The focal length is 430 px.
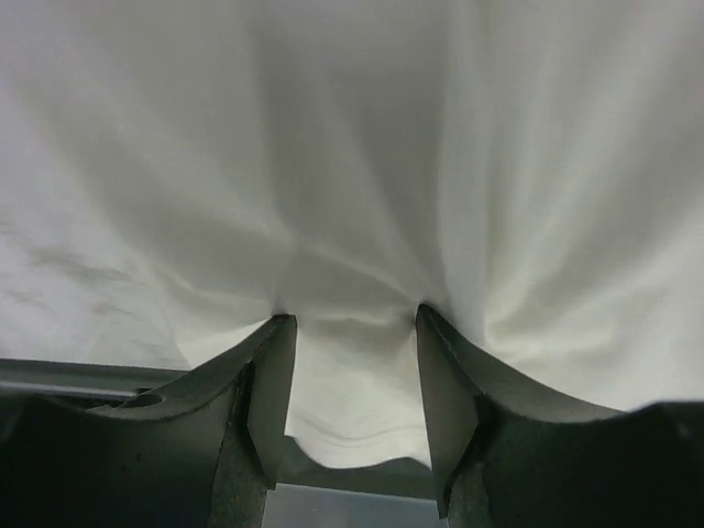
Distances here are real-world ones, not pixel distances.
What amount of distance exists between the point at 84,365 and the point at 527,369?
0.227 meters

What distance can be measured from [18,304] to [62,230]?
0.073 meters

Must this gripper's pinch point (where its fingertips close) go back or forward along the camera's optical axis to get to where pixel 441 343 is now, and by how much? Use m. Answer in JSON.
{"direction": "back", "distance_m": 0.040}

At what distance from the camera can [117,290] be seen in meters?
0.177

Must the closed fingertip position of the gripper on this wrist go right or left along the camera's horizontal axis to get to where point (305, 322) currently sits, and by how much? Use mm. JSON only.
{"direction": "left", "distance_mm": 18}

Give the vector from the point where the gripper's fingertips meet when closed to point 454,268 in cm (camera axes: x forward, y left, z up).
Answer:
(-1.6, -3.2, 1.8)

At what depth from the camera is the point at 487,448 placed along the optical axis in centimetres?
6.8

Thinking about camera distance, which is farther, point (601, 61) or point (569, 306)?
point (569, 306)

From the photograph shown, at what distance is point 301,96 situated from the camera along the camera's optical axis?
4.16 inches

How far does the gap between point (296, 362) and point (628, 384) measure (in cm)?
13.1

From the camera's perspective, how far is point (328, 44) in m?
0.096

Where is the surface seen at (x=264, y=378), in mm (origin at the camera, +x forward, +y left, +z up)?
(102, 22, -27)

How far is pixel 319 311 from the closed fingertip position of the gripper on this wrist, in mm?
16

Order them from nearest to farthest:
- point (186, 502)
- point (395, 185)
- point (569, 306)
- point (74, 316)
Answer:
1. point (186, 502)
2. point (395, 185)
3. point (569, 306)
4. point (74, 316)

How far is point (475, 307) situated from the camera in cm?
14.1

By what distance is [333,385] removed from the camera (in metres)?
0.187

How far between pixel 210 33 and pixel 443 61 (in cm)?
5.3

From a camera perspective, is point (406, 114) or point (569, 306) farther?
point (569, 306)

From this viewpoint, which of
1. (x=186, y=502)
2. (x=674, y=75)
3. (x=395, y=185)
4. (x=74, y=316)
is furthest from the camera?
(x=74, y=316)

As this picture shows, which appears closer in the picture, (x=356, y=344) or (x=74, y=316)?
(x=356, y=344)

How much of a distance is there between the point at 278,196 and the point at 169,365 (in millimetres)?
136

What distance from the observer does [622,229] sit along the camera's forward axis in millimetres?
118

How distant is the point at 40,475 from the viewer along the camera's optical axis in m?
0.036

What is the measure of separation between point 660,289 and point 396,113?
3.84 inches

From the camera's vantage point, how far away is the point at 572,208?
0.382 ft

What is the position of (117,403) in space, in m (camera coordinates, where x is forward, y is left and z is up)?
(0.261, 0.147, -0.084)

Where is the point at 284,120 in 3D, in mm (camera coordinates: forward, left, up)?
(111, 19, 38)
